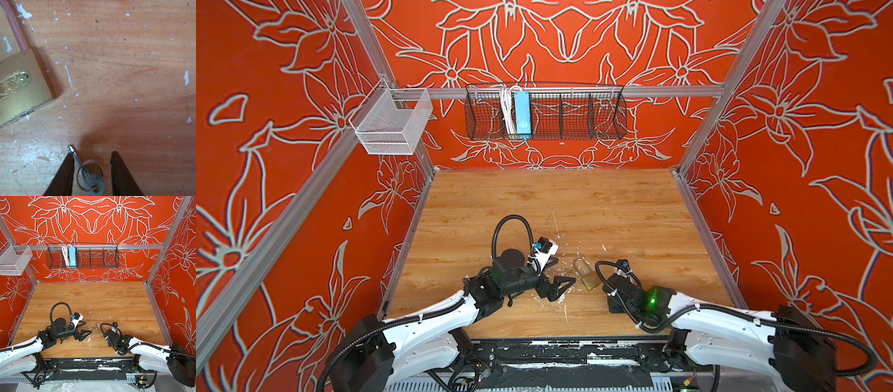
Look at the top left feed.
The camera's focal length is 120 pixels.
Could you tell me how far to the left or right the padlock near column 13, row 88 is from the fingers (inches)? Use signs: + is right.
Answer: -2.5
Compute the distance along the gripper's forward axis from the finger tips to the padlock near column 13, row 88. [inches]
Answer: 1.1
